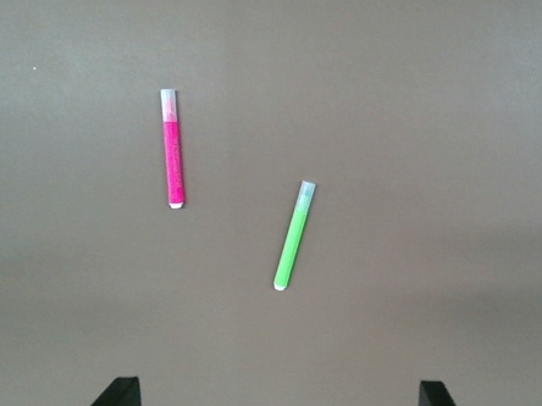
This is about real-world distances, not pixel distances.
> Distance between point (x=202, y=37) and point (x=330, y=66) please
5.7 inches.
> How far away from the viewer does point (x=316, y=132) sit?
21.1 inches.
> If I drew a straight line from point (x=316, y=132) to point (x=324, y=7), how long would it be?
5.3 inches.
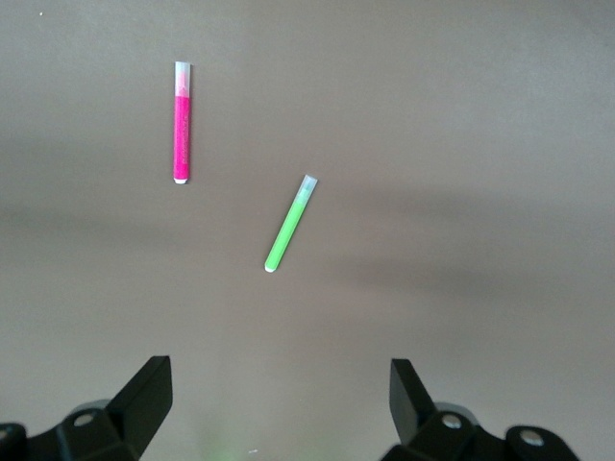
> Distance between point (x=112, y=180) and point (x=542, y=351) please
24.6 inches.
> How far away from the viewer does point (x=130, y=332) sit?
20.3 inches.
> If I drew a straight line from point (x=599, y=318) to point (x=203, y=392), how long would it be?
22.7 inches.
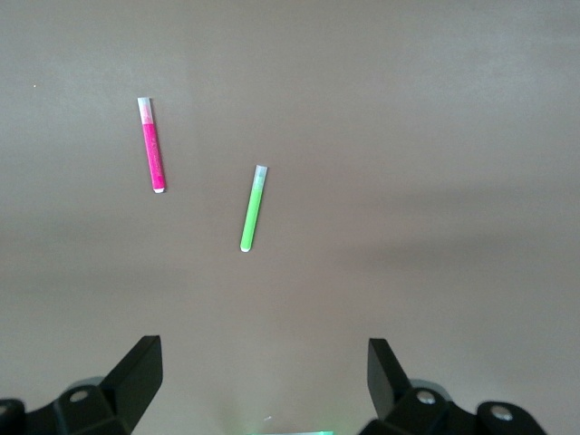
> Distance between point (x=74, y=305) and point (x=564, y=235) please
31.0 inches.
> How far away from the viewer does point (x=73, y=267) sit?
21.6 inches.
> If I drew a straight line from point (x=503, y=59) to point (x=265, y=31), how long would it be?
12.8 inches.
